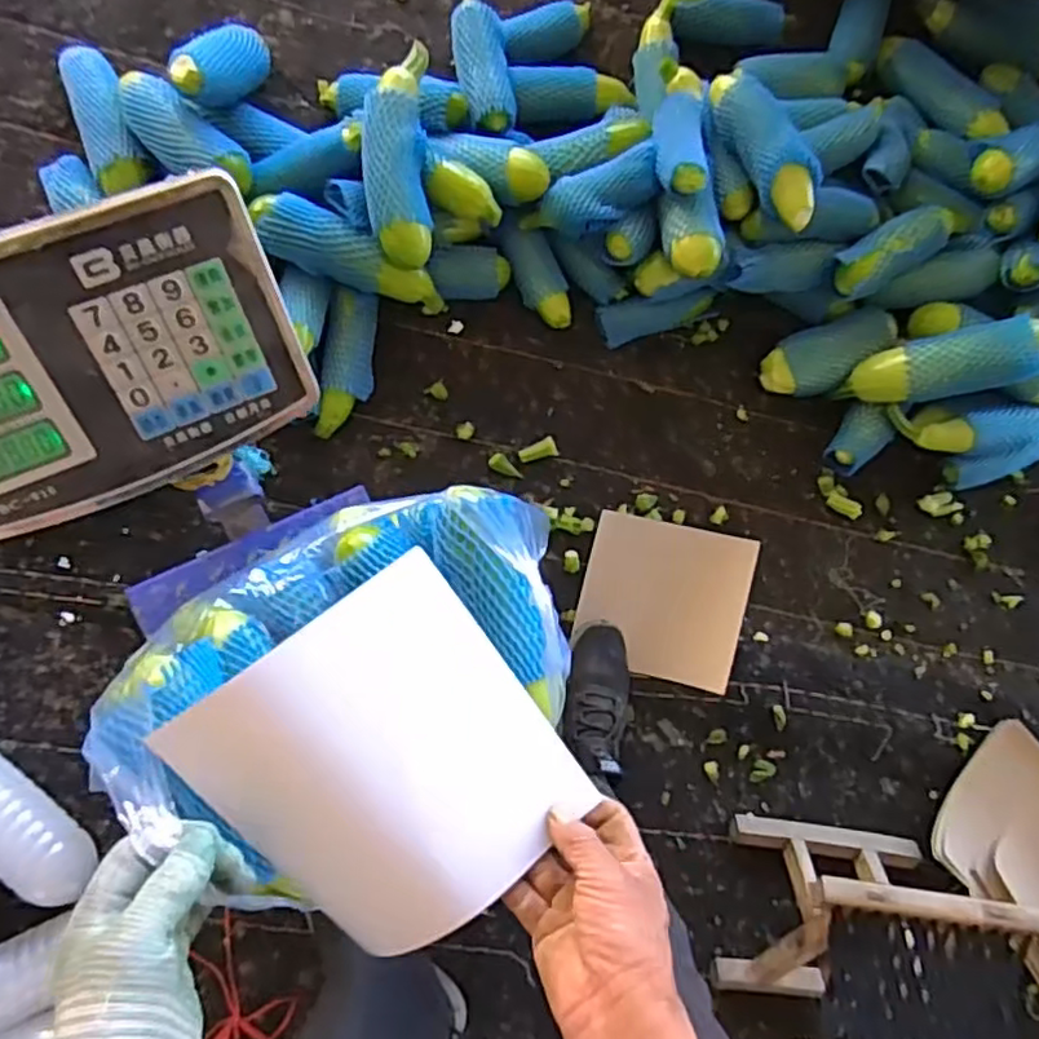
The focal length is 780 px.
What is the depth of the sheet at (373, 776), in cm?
49.7
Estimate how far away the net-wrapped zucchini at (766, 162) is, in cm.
99.3
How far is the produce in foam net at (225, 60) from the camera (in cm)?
95.5
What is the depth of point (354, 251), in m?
0.935
